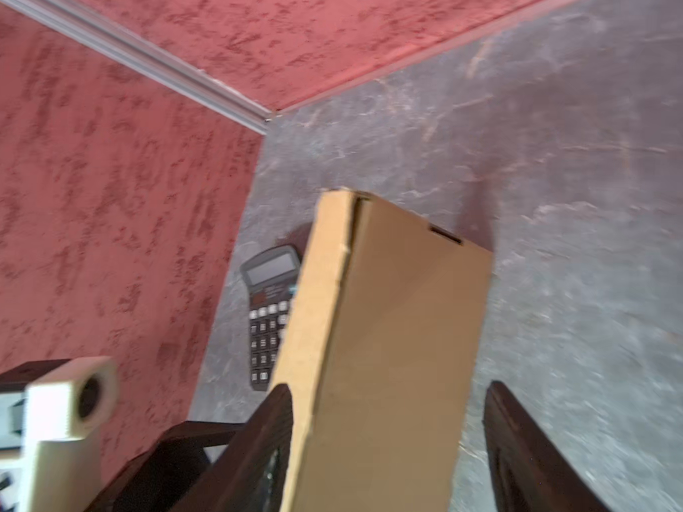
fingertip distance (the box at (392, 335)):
8.7 cm.
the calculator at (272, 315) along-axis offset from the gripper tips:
24.3 cm.
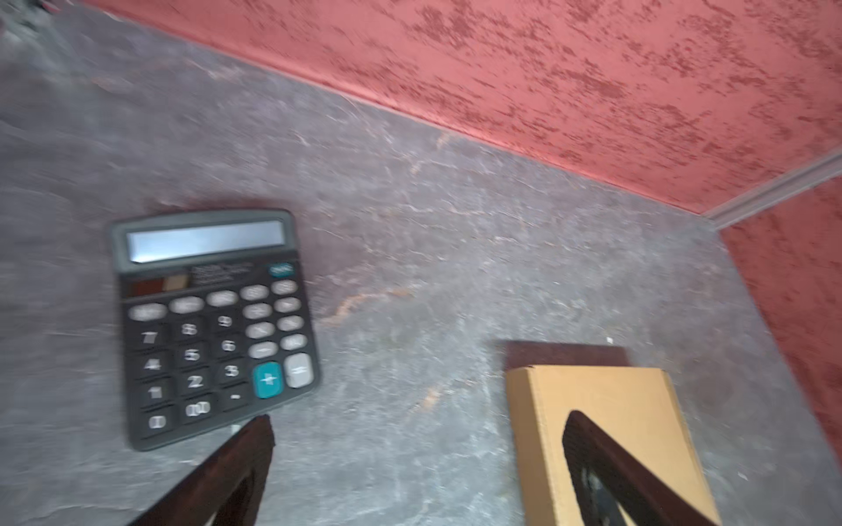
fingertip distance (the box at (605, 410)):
29.0 cm.
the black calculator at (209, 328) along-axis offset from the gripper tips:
11.1 cm.
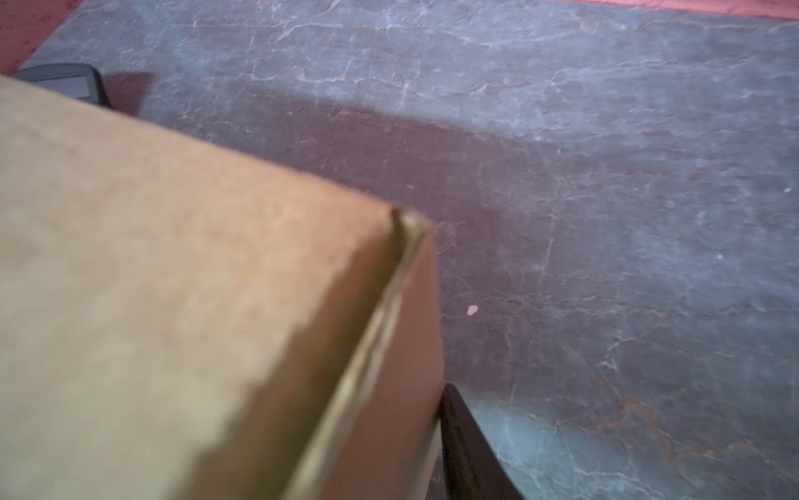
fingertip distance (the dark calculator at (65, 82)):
43.8 cm.
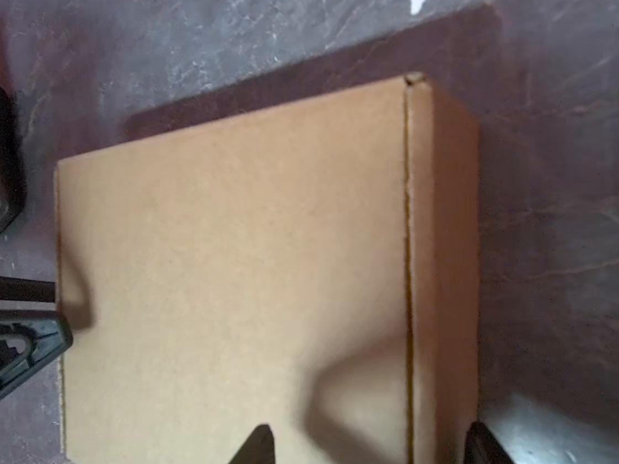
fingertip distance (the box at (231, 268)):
6.2 cm.
